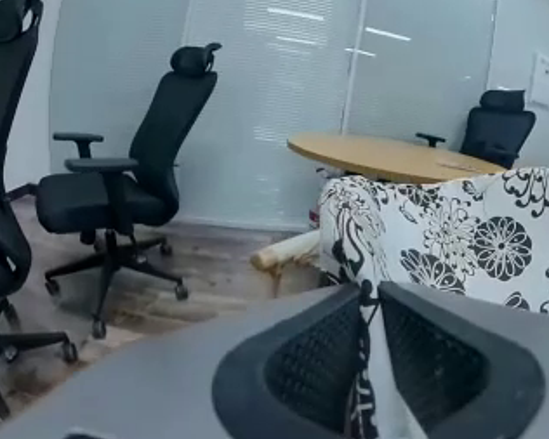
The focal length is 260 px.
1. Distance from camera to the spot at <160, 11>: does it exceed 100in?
nope
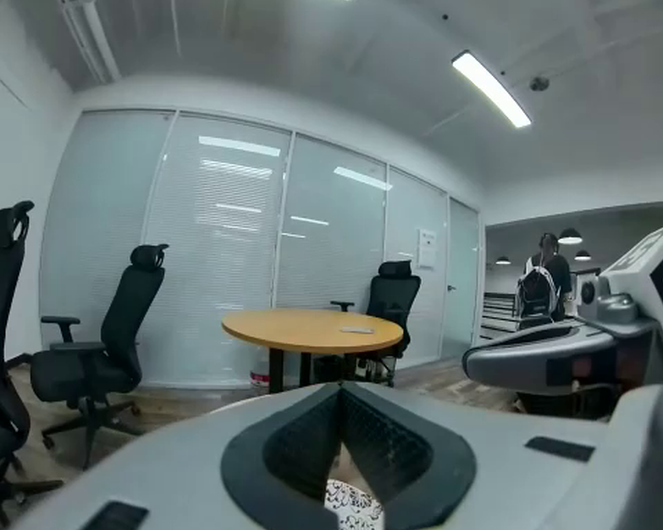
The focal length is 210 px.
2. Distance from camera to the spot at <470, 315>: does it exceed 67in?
yep
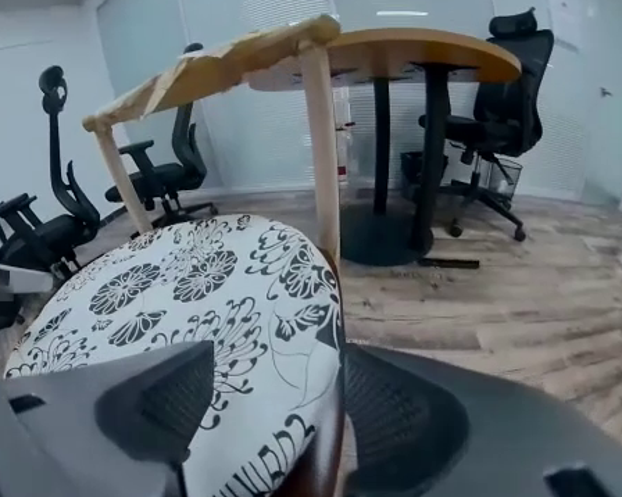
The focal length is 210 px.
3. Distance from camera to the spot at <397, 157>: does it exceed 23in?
yep
